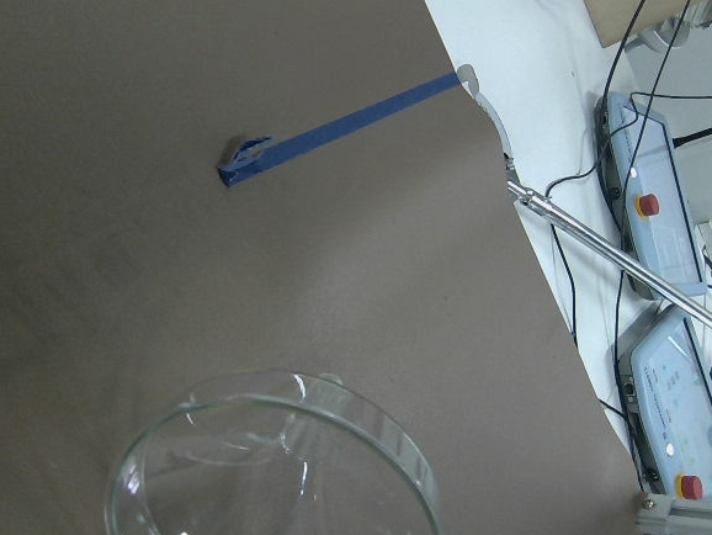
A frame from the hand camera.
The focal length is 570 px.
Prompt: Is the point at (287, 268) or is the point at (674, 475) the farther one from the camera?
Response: The point at (674, 475)

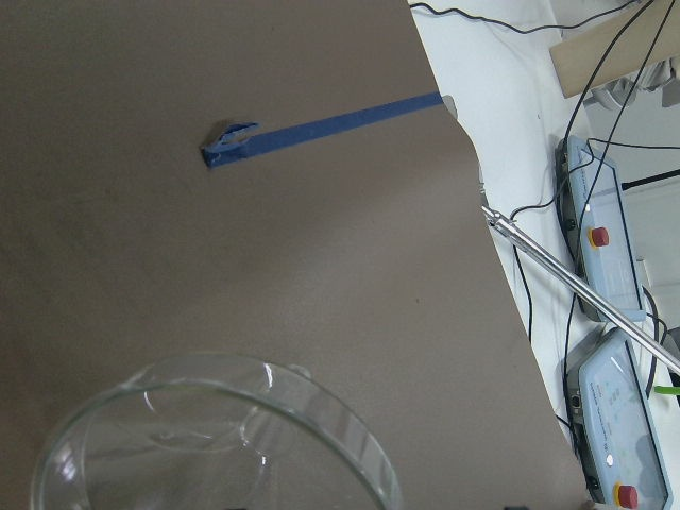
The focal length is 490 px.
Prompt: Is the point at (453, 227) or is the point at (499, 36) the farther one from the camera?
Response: The point at (499, 36)

